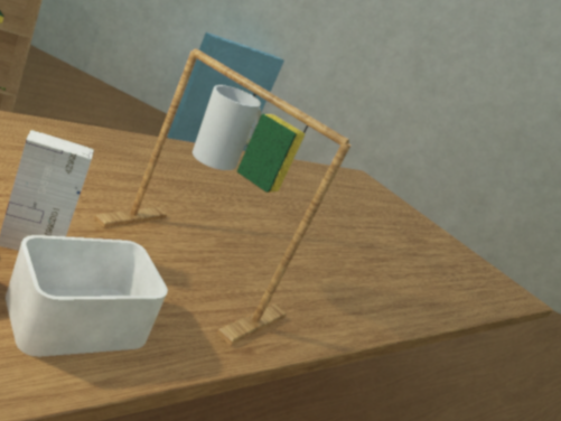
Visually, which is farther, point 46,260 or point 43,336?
point 46,260

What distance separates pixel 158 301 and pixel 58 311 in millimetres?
128

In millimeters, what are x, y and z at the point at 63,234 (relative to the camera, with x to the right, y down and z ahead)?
(-331, 37, 797)

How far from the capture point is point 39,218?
30.56 inches

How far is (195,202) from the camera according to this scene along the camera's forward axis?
47.97 inches

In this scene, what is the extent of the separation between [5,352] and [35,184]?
0.24 m

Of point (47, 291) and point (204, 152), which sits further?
point (204, 152)

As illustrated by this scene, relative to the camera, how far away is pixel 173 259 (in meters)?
0.96

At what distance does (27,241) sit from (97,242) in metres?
0.10

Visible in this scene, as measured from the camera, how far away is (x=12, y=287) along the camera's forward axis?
67.7 centimetres

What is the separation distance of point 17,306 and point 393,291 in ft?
2.79

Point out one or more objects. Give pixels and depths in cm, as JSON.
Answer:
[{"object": "bin", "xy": [82, 277], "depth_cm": 76.8}, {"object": "box", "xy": [45, 189], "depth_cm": 75.7}, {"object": "sponge", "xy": [270, 152], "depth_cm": 80.2}, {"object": "mug", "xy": [226, 128], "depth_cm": 80.2}]

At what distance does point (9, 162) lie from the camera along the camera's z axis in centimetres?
100.7

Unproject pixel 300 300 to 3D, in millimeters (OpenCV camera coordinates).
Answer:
(39, 174, 1036)

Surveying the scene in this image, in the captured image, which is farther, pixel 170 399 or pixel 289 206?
pixel 289 206

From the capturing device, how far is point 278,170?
2.624 feet

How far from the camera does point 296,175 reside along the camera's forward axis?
1.73 m

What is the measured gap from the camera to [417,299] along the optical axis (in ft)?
4.20
